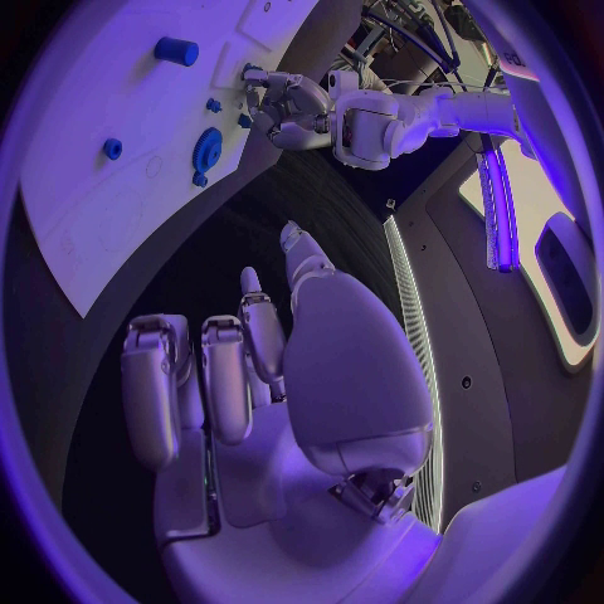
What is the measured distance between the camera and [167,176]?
0.162 m

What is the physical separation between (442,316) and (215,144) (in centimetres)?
170.5

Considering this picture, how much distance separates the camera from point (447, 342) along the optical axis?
102.7cm

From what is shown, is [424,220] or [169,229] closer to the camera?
[169,229]

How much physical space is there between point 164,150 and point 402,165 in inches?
116.08

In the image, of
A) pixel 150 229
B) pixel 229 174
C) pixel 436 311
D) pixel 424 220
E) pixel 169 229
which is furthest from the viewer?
pixel 424 220

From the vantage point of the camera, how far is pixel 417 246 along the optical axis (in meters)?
1.692

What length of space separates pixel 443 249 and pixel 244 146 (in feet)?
6.504

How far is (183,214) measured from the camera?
0.262m

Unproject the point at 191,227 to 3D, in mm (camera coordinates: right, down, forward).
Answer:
(-234, -133, 322)

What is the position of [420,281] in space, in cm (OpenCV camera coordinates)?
(128.2, -17.1, 147.9)

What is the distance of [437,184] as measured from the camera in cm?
177.5

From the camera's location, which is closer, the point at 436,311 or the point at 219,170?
the point at 219,170

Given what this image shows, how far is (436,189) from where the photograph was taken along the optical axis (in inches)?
69.43

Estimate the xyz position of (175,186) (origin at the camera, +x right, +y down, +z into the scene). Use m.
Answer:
(-0.179, -0.135, 0.190)

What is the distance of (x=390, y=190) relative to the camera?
2.142 metres

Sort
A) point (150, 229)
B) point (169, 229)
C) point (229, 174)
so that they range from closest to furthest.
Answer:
point (150, 229) < point (169, 229) < point (229, 174)

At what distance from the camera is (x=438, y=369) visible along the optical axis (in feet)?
3.293

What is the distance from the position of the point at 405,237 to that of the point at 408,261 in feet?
1.223

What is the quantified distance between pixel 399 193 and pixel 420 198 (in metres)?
0.342

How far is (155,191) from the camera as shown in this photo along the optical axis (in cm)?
15.5

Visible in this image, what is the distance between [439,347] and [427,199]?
1.802 meters
